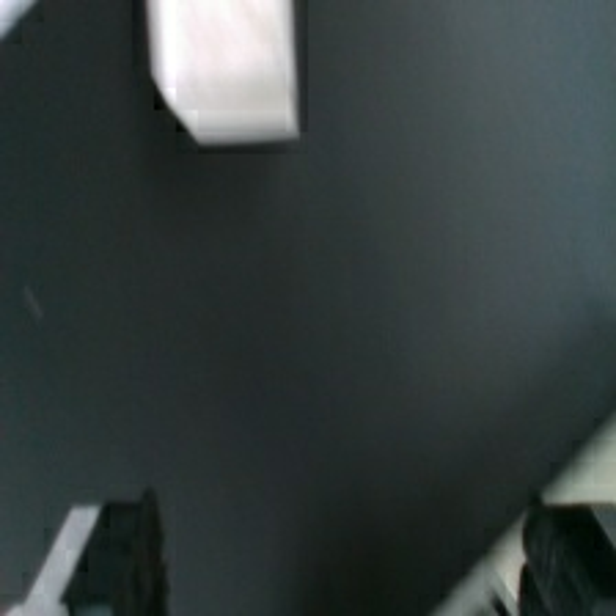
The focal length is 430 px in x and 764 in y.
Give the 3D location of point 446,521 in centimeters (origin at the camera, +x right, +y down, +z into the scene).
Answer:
(4.5, 4.1, 14.6)

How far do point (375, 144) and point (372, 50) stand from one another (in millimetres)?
17

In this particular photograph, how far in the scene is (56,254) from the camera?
5.65 inches

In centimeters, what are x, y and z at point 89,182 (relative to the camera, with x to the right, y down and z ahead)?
(-7.3, -2.2, 14.2)

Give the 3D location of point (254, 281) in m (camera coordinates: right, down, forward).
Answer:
(-0.019, -0.004, 0.143)

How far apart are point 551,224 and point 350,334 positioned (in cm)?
6.8

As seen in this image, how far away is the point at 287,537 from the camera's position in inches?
5.76

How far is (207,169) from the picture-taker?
0.142 m

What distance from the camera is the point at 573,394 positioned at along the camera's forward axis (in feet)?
0.474

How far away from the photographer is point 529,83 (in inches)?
5.48

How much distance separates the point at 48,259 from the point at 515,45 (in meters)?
0.156

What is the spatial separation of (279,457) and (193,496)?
2.8cm

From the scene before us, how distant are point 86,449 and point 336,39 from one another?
112 mm

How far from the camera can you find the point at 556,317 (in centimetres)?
14.3

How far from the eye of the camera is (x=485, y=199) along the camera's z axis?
0.141 meters

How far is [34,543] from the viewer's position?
12.8 cm

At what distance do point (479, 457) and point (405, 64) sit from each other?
0.252 feet

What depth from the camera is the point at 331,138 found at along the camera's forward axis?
140 mm
